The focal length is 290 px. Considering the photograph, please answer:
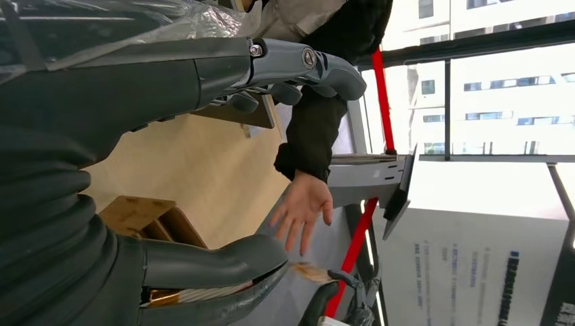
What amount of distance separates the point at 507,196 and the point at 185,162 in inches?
109.42

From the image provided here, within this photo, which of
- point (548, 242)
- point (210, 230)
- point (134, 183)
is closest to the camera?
point (134, 183)

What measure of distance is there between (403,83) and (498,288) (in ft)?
7.550

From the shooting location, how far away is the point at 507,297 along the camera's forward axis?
2.660 m

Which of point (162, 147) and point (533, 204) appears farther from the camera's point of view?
point (533, 204)

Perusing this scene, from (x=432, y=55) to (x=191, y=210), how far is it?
2.679 metres

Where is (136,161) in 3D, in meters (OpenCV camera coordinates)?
(-0.245, -0.007, 0.464)

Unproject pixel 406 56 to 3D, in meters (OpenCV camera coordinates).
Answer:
(1.053, -0.987, 2.629)

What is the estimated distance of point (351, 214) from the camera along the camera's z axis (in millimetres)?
3071

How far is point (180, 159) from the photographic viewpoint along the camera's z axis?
54.5cm

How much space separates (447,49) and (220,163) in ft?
8.451

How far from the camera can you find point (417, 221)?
265.7 centimetres

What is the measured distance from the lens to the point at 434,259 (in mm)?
2770

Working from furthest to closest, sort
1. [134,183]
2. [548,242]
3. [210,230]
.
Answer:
[548,242] → [210,230] → [134,183]

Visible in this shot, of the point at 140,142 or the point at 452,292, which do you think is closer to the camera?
the point at 140,142

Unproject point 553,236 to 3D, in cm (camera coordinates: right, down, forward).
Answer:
(202.4, 54.3, 221.9)

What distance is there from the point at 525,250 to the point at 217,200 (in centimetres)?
278.4

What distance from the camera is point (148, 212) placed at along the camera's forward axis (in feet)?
1.238

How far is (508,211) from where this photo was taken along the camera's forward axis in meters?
2.300

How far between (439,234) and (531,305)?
3.424ft

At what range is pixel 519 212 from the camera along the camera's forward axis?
7.418 feet

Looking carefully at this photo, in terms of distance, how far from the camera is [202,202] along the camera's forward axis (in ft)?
1.919
